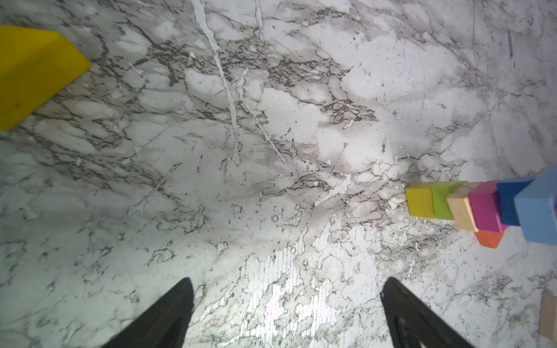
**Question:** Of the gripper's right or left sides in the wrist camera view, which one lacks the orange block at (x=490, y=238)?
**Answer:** left

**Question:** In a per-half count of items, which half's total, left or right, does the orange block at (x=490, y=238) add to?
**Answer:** right

